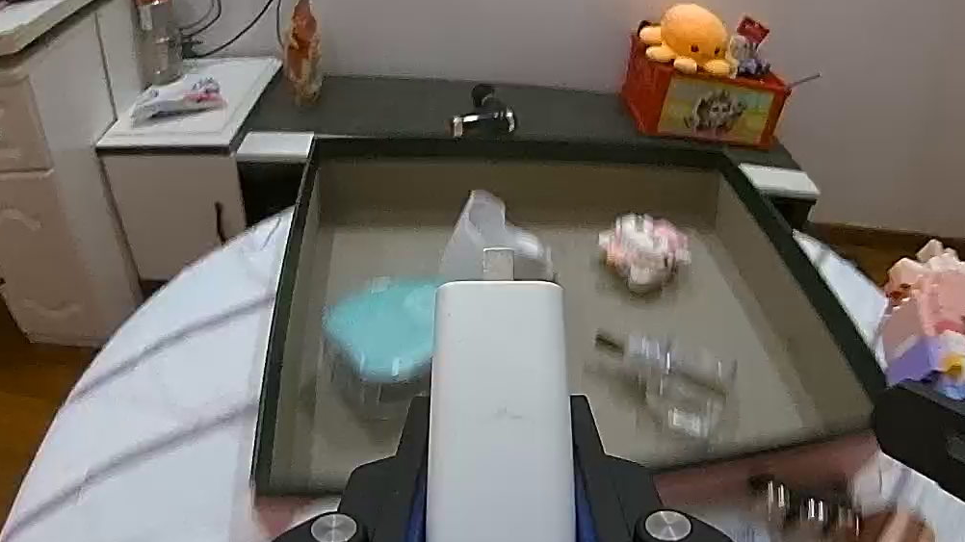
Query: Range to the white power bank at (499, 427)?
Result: 3.6in
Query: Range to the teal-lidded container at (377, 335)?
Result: 10.2in
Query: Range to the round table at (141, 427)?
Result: 9.5in
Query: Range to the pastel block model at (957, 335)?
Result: 4.2in
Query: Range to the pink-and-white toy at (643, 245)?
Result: 13.4in
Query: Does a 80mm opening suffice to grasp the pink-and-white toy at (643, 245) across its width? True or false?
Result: True
